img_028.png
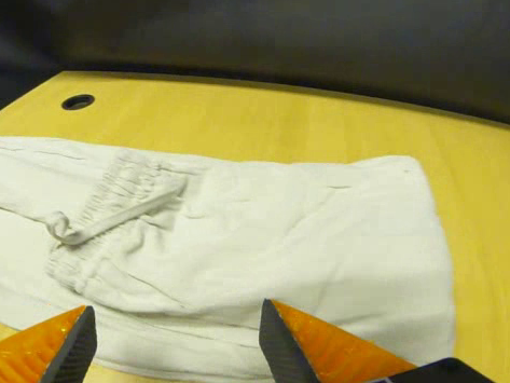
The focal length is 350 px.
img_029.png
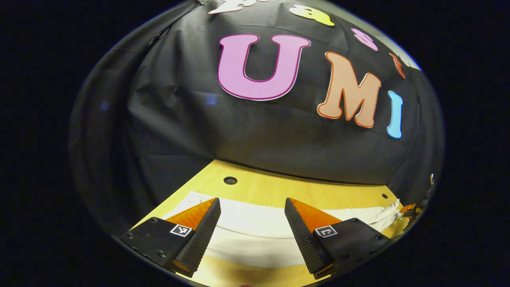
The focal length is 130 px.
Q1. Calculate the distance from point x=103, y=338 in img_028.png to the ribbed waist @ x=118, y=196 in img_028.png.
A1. 5.0 inches.

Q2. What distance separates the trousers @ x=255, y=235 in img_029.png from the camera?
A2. 9.8 inches.

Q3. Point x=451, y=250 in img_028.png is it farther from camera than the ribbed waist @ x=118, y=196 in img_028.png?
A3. Yes.

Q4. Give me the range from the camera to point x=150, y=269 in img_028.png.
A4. 9.0 inches.

